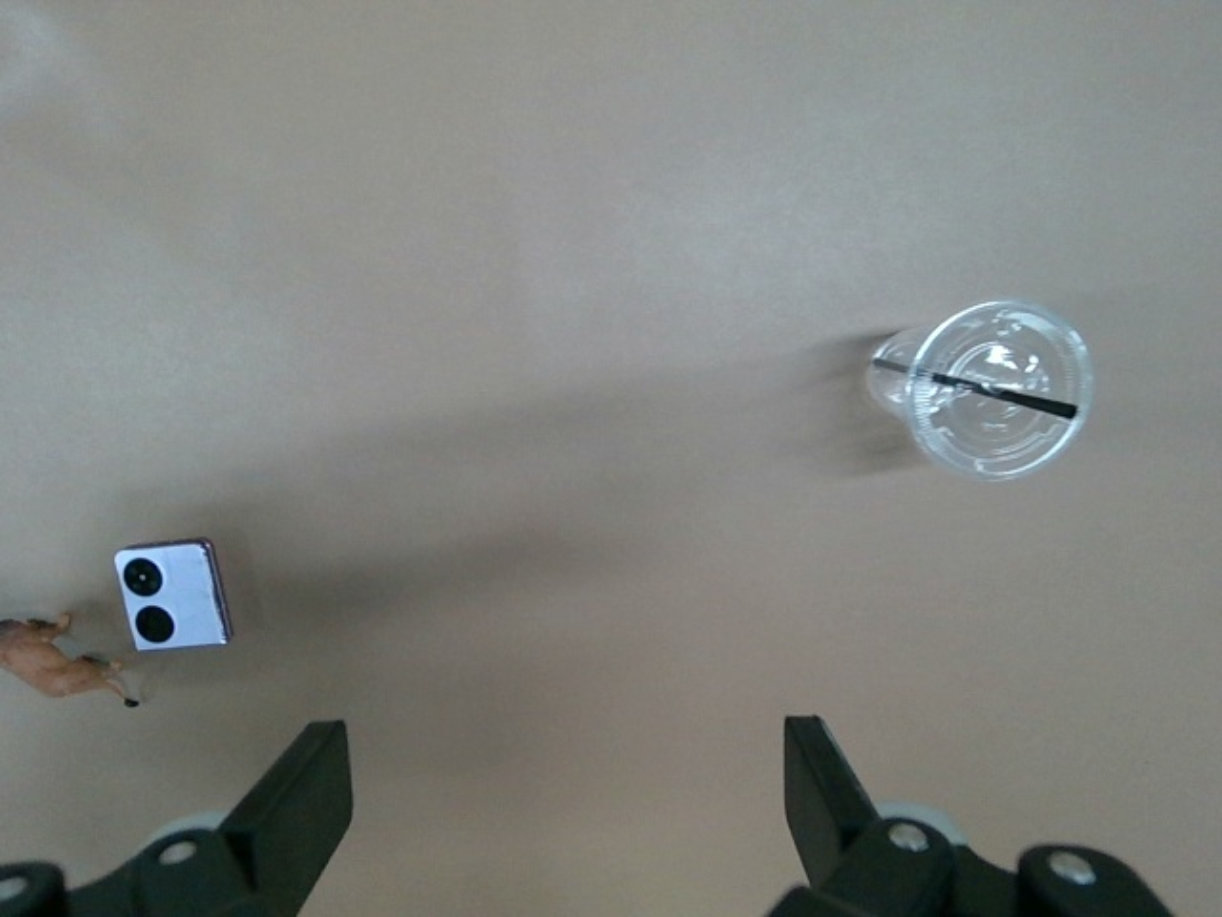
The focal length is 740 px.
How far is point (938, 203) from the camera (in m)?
0.511
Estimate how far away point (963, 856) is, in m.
0.104
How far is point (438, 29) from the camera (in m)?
0.506
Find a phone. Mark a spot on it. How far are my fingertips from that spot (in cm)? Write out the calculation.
Where the fingertips would meet: at (566, 730), depth ≈ 16.4 cm
Phone: at (172, 587), depth ≈ 57.5 cm
Ahead = object depth - fingertip depth = 57.5 - 16.4 = 41.1 cm
Right of the fingertips ≈ -33.7 cm
Down from the fingertips ≈ 3.9 cm
Straight-line distance = sqrt(ahead^2 + right^2 + down^2) = sqrt(41.1^2 + (-33.7)^2 + 3.9^2) = 53.3 cm
